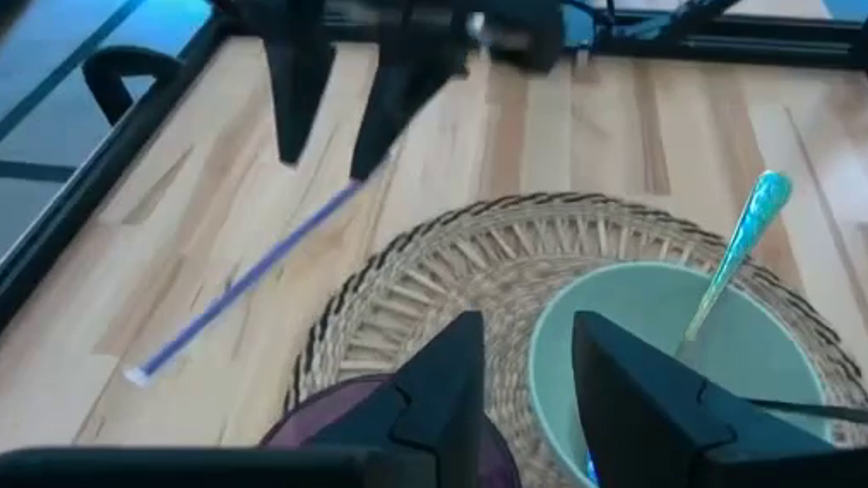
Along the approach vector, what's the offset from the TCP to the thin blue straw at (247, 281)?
Approximately 30.3 cm.
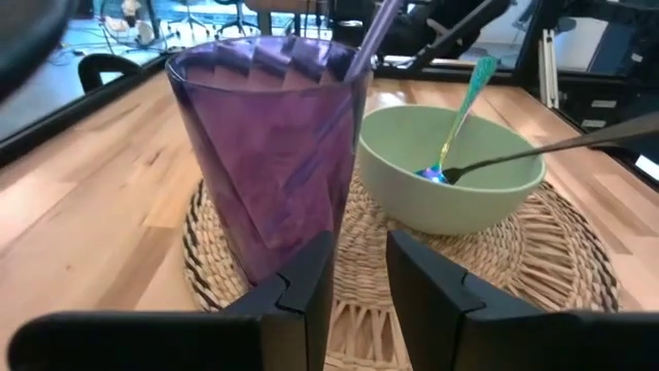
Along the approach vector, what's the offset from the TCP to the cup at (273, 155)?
Approximately 3.8 cm.
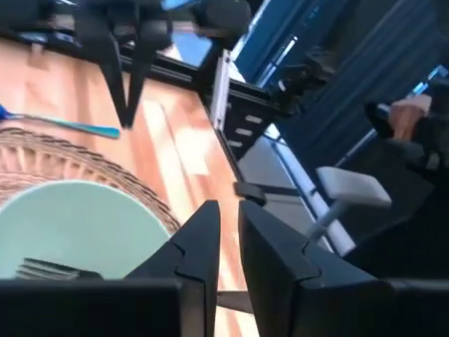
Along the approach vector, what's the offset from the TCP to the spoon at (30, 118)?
Approximately 31.5 cm.
